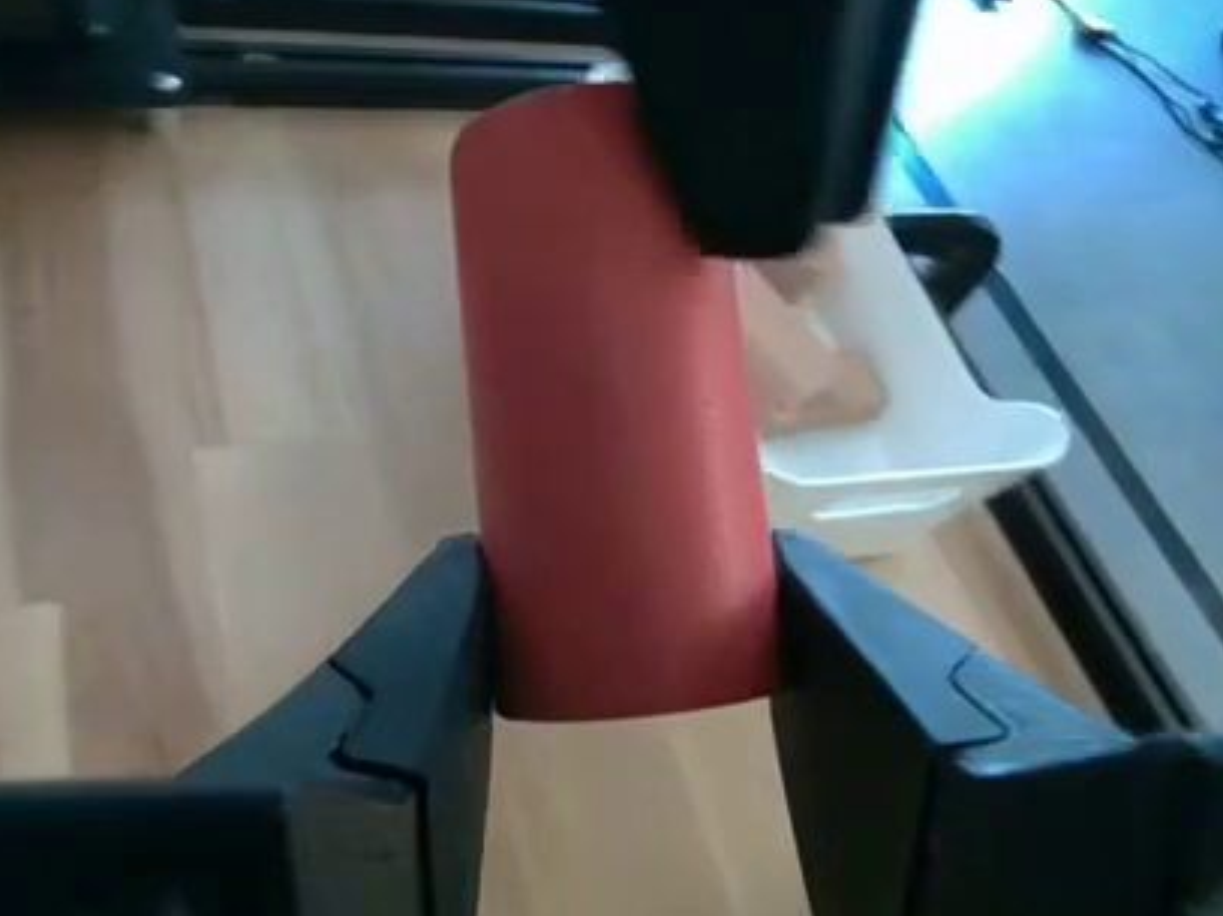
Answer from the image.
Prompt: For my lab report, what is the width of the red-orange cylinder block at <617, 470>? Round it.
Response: 3 cm.

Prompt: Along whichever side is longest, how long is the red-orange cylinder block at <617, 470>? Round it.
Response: 6 cm.

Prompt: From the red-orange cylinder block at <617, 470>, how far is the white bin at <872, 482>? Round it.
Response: 24 cm.

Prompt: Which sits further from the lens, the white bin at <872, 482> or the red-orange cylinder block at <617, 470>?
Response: The white bin.

